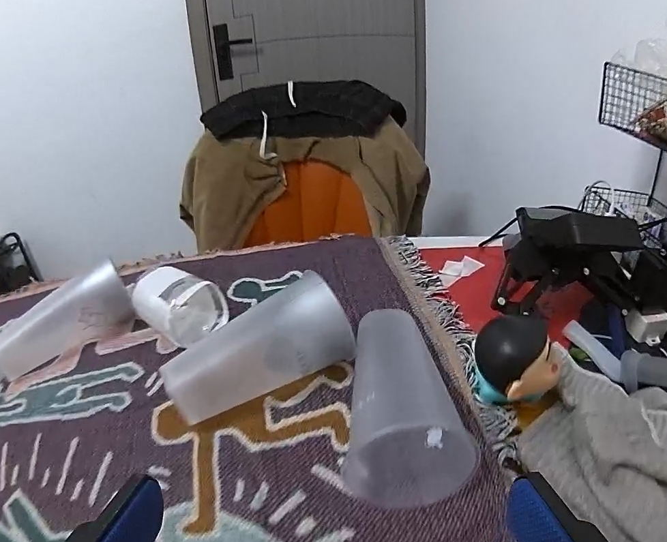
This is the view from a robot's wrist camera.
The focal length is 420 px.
If I'm looking through this camera, how far away is the spot at pixel [26, 421]? Looks like 33 cm.
The spot at pixel [164, 338] — depth? It's 43 cm away.
The spot at pixel [147, 140] — depth? Maybe 157 cm.
